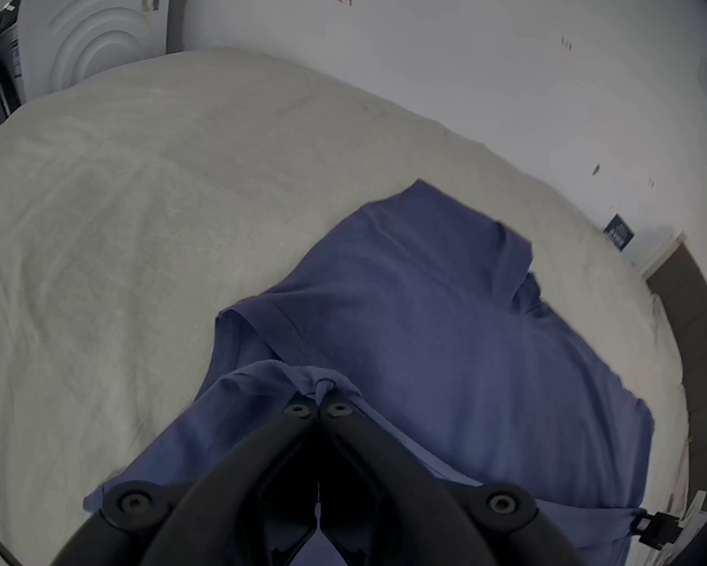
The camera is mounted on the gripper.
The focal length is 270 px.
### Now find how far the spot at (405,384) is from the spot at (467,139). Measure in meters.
0.756

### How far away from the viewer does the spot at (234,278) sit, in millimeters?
173

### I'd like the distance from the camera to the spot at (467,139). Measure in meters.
0.671

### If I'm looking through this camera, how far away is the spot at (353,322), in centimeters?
18.0

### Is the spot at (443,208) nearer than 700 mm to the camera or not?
Yes.

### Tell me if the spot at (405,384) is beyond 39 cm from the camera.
No.

